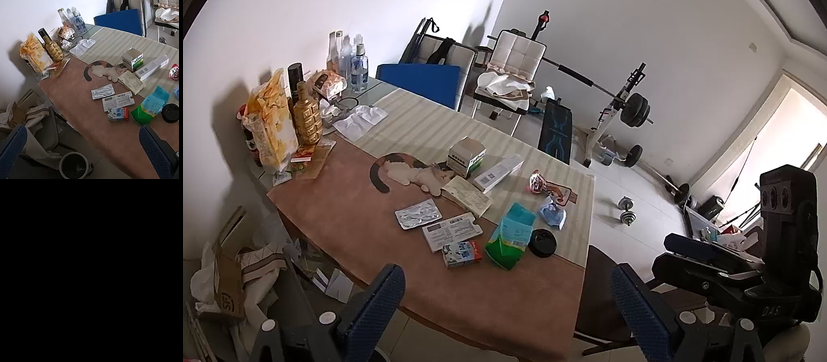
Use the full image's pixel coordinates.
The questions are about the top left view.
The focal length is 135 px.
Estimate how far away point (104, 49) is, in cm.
87.5
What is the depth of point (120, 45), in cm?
84.5
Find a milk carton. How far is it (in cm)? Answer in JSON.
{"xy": [118, 114], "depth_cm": 55.2}
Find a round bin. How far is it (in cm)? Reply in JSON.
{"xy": [74, 165], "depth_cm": 106.5}
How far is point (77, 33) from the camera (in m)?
1.094
